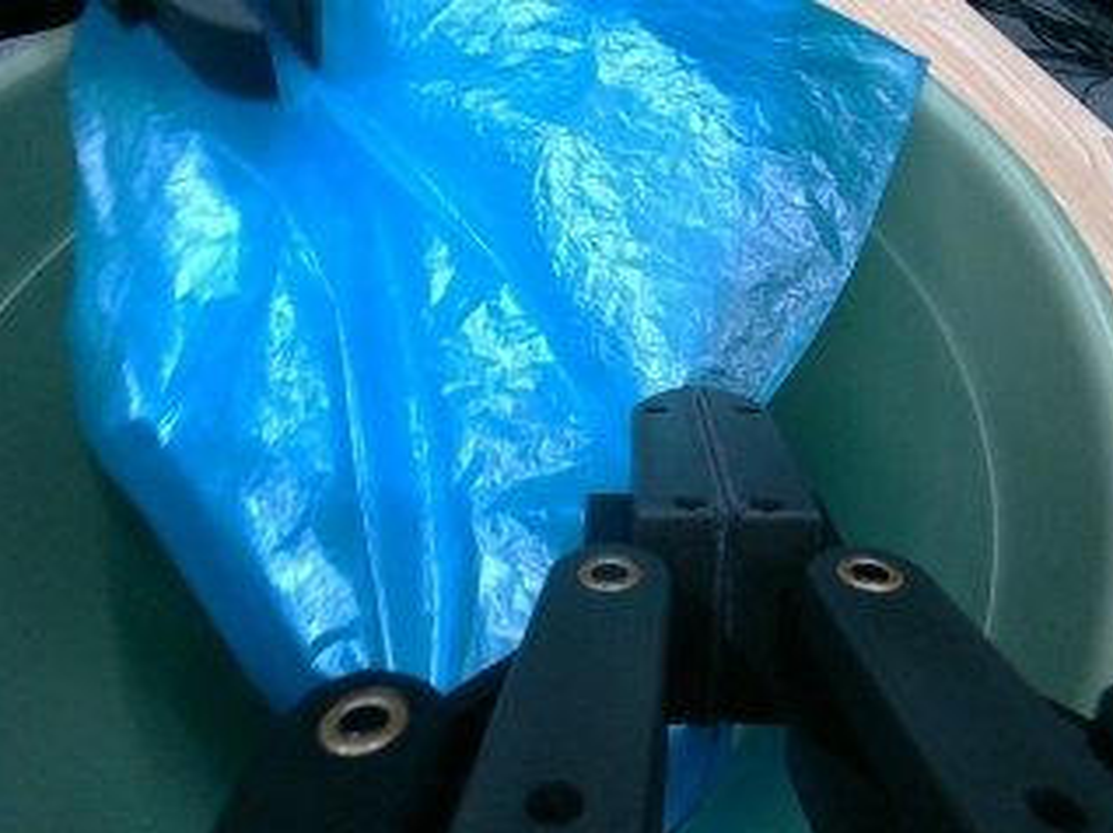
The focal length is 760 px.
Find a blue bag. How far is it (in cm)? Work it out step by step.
Pixel: (523, 229)
Opposite edges: (75, 355), (799, 355)
Apparent size = 799 - 75 = 724 px
Physical size ~ 12.6 cm
Depth = focal length * physical size / apparent size = 760 * 12.6 / 724 = 13.2 cm
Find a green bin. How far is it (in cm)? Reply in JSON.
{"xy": [75, 722], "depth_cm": 14.7}
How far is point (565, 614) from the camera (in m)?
0.07
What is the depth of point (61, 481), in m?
0.16
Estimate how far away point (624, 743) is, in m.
0.05
